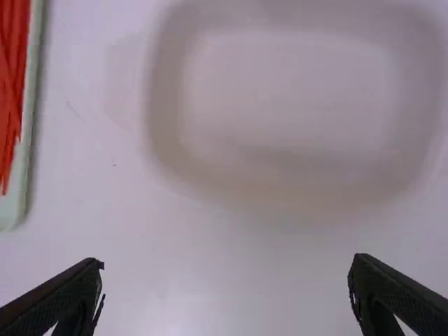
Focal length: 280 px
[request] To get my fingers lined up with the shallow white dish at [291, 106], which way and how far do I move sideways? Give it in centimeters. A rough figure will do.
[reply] Right: 5 cm
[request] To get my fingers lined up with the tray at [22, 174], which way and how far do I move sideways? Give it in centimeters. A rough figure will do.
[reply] Left: 19 cm
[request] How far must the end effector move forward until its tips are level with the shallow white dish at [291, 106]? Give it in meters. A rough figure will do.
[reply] ~0.14 m
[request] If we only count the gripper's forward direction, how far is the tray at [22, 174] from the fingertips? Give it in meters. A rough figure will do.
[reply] ~0.15 m
